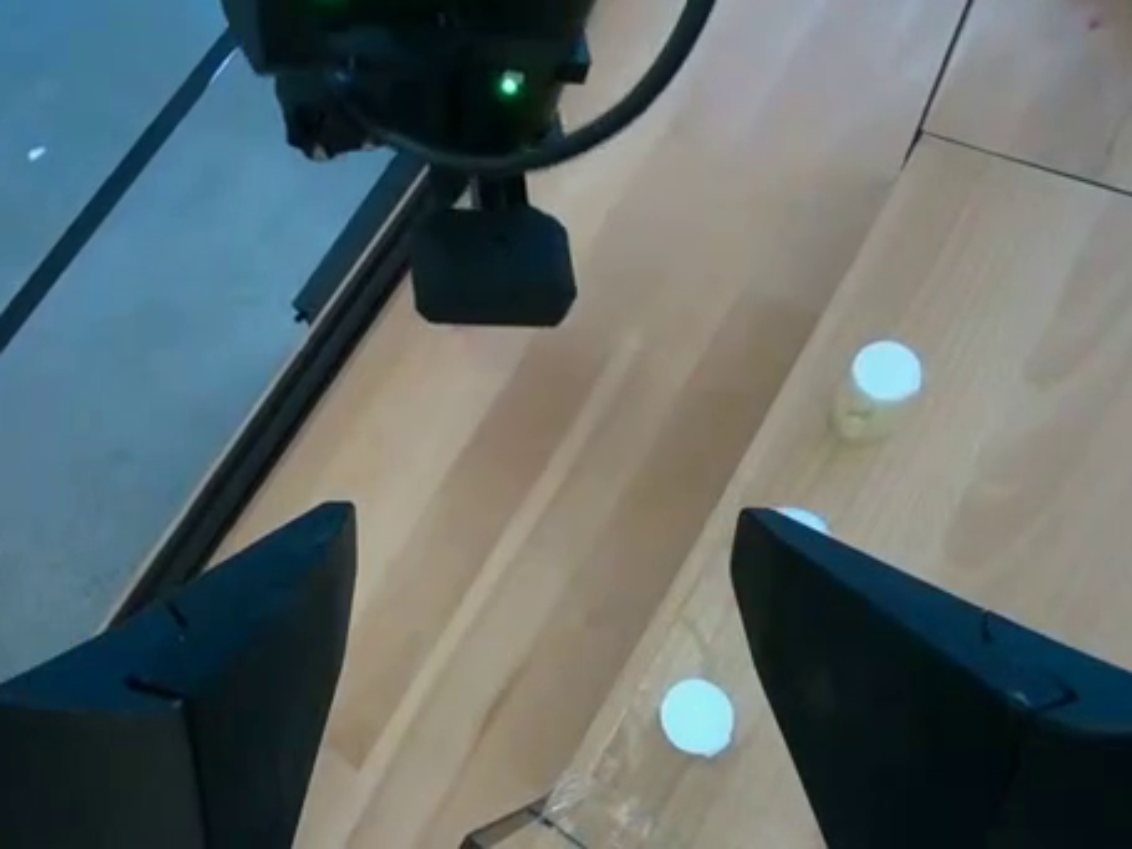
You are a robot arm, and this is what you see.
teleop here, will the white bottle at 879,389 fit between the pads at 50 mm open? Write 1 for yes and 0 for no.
1
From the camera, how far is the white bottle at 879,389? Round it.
about 13 in
